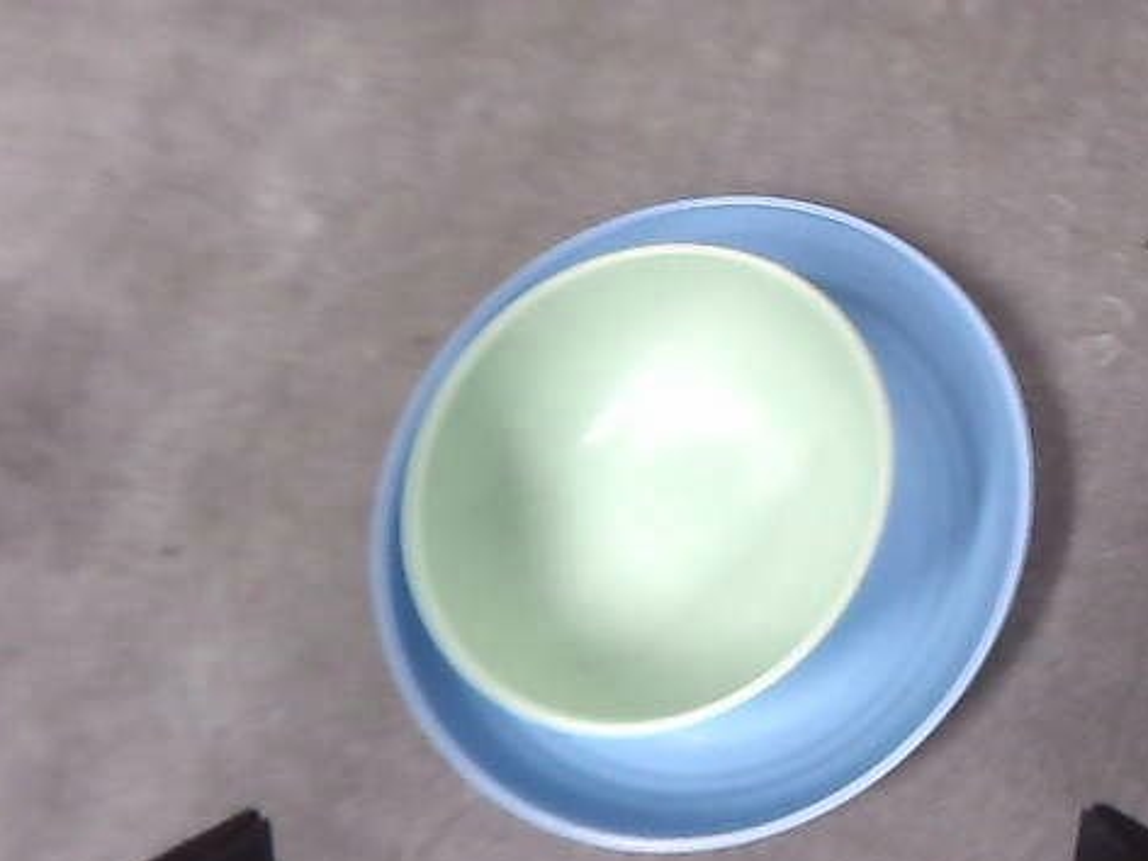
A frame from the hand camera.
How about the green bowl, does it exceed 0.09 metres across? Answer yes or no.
Yes
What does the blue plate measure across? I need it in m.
0.199 metres
